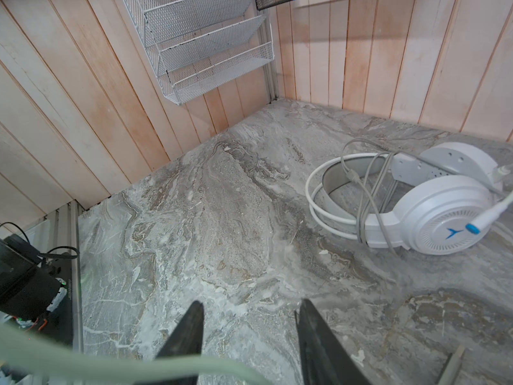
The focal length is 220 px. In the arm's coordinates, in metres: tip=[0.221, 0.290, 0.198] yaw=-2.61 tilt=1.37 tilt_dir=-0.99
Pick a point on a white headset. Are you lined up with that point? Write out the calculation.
White headset: pixel (436, 213)
Where the gripper would land if it went straight down: below the picture
Error right in the picture ≈ 0.178 m
Error up in the picture ≈ 0.116 m
Picture right, in the arm's axes = (cos(yaw), sin(yaw)) = (cos(-2.61), sin(-2.61)) = (-0.862, -0.507)
Picture up, in the arm's axes = (-sin(yaw), cos(yaw)) = (0.507, -0.862)
Move = error right × picture right + error up × picture up = 0.178 × (-0.862, -0.507) + 0.116 × (0.507, -0.862) = (-0.095, -0.190) m
Target = tip + move = (0.221, 0.290) + (-0.095, -0.190) = (0.126, 0.100) m
Distance to move = √((-0.095)² + (-0.190)²) = 0.212 m
Lined up (within 0.02 m)? 0.212 ≥ 0.02, so no
